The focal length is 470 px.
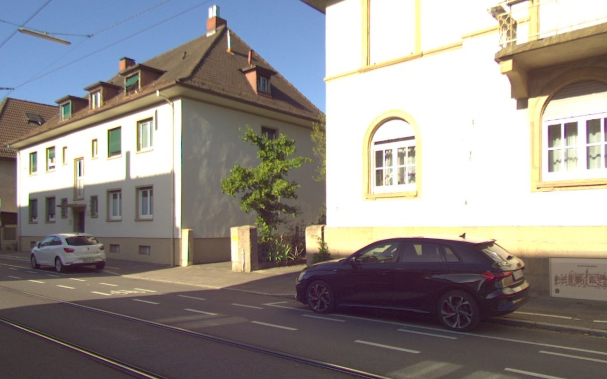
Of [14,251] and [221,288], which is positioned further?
[14,251]

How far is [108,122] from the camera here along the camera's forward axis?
22.8 meters

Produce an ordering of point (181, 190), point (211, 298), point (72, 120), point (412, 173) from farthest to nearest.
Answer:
point (72, 120) → point (181, 190) → point (412, 173) → point (211, 298)

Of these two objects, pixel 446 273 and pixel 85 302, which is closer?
pixel 446 273

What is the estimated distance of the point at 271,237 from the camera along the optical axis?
1724 centimetres

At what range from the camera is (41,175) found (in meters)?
28.0

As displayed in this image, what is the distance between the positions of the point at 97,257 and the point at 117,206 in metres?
5.19

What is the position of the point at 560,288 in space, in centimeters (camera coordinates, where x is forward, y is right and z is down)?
(930, 515, 194)

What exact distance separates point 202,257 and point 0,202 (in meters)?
26.1

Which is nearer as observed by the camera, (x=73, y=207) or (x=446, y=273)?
(x=446, y=273)

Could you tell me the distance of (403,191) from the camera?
12202 millimetres

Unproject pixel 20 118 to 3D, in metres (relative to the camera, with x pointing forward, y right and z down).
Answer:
(41.12, -24.66, -5.97)

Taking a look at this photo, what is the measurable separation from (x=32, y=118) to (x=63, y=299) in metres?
37.8

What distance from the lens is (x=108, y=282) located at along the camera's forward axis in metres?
15.4

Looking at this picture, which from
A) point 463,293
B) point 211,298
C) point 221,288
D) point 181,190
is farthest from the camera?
point 181,190

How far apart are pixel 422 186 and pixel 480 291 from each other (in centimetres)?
502

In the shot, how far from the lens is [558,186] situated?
30.6 feet

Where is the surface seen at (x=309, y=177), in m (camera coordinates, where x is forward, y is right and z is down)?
(24.59, 0.32, -0.60)

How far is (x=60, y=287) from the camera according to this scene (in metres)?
13.3

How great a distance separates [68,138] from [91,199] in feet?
14.4

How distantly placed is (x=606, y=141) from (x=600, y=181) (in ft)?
3.78

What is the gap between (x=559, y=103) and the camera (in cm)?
970

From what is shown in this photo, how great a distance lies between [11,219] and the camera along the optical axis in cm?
3339
